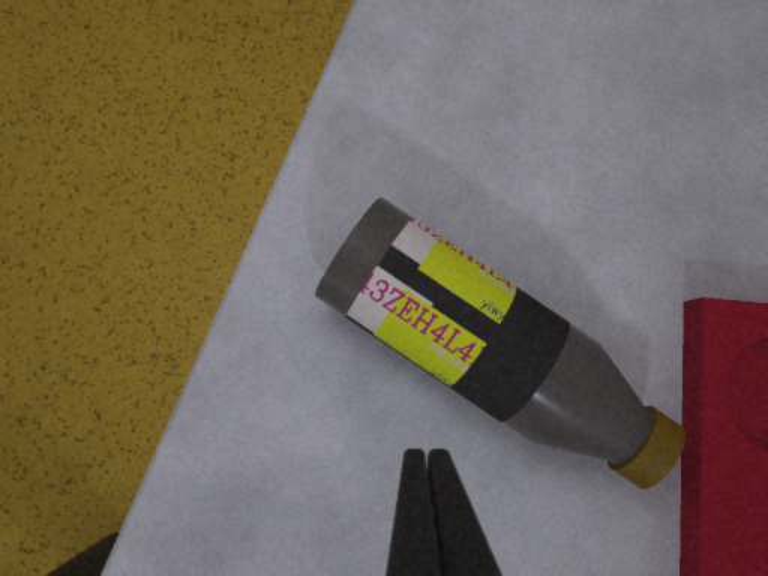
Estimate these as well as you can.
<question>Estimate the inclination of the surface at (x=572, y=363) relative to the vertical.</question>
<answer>75 deg</answer>
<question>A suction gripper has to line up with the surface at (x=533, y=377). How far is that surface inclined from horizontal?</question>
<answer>15 deg</answer>
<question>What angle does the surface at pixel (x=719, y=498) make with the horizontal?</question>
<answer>0 deg</answer>
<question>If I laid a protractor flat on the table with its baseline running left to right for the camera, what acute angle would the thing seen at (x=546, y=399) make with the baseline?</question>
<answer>34 deg</answer>
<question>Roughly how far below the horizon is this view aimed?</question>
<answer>81 deg</answer>
